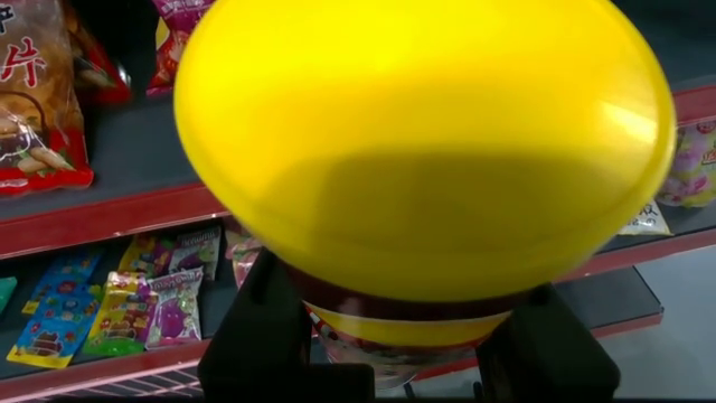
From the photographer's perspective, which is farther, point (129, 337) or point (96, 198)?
point (129, 337)

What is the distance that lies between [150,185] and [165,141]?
6.7 centimetres

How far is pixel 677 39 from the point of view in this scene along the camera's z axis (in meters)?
0.415

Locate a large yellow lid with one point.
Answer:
[425, 133]

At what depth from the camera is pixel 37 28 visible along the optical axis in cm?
37.8

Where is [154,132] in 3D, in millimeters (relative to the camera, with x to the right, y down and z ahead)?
(-236, -91, 407)

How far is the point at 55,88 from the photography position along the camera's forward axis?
0.376 m

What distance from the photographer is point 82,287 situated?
2.553ft

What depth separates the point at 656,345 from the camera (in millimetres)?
1102

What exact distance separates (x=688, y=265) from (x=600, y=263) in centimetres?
83.1

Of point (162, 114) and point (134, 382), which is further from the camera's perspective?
point (134, 382)

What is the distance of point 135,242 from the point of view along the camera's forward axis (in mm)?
809

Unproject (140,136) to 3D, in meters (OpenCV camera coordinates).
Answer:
(-0.253, -0.087, 0.406)

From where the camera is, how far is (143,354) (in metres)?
0.671

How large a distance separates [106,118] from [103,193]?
0.448ft

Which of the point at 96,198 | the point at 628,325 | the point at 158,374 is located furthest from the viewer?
the point at 628,325

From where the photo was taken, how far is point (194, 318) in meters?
0.680

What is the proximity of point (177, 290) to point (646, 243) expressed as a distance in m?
0.945
